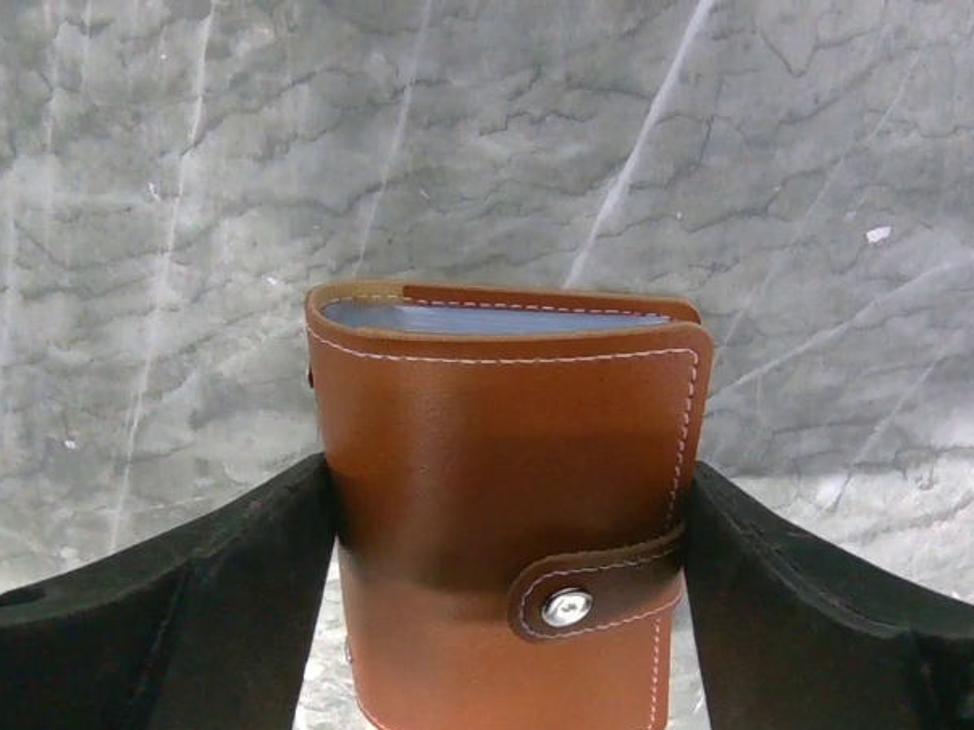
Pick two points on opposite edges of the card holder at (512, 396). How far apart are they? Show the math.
True size ≈ 6.7 cm
Edge pixels: (340, 513), (681, 532)
Size in pixels = sqrt((681 - 340)^2 + (532 - 513)^2) = 342 px
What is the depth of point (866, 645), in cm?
6.3
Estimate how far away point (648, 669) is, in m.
0.149
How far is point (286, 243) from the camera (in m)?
0.133
